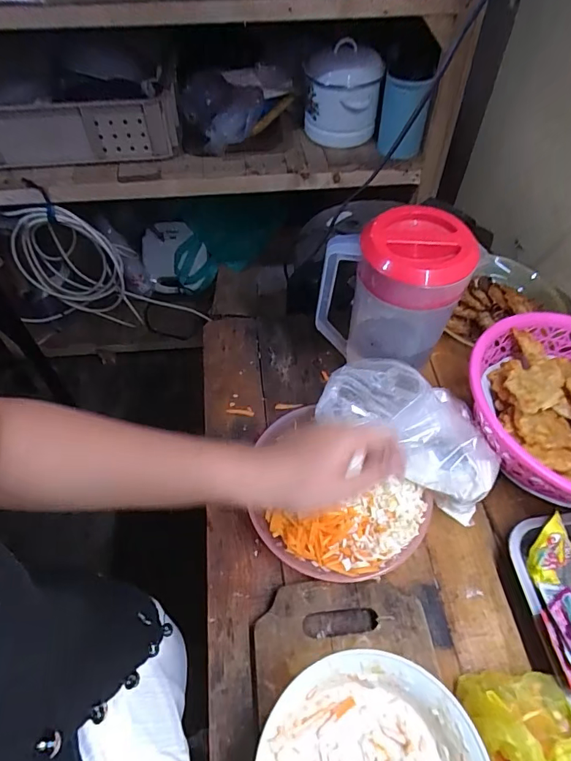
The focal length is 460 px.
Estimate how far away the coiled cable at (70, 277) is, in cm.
120.0
